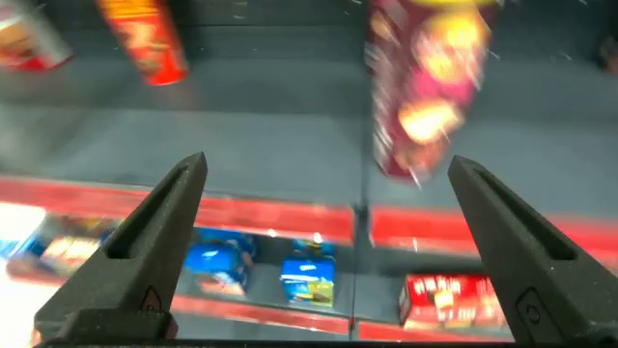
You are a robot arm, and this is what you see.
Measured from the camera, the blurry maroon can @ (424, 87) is 29.4 cm away.
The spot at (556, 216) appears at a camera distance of 33.3 cm.
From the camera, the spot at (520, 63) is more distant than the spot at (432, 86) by 21.9 cm.
